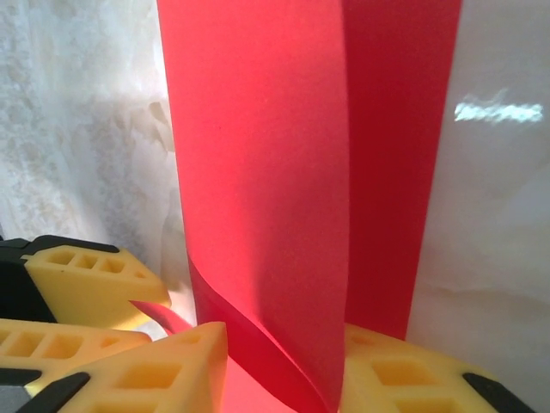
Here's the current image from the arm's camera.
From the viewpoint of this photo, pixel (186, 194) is 12.6 centimetres away.
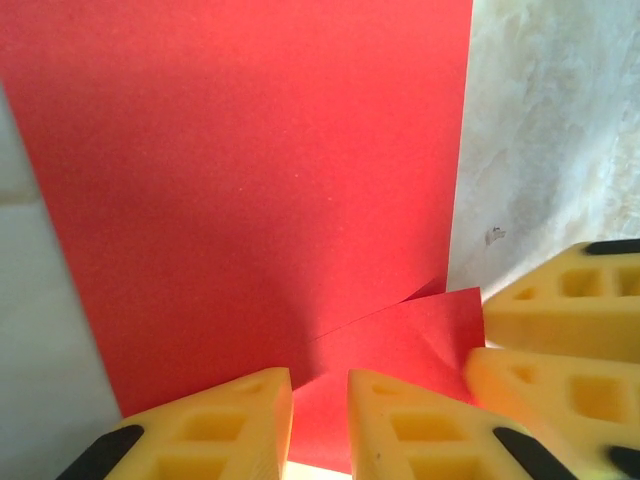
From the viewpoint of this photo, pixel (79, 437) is 6.6 centimetres away.
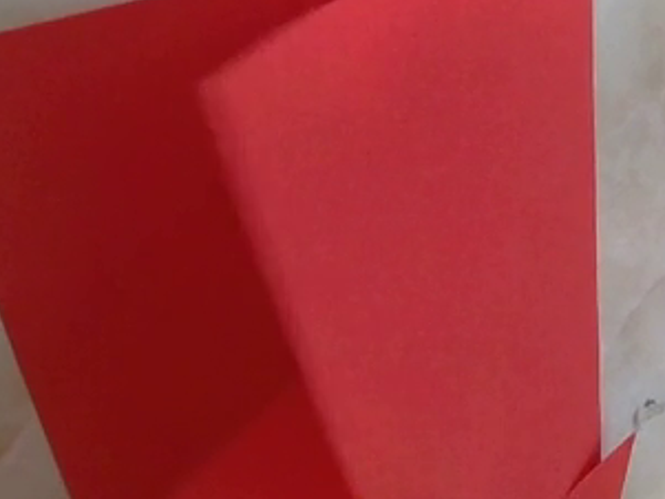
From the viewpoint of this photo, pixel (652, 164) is 16.3 centimetres away.
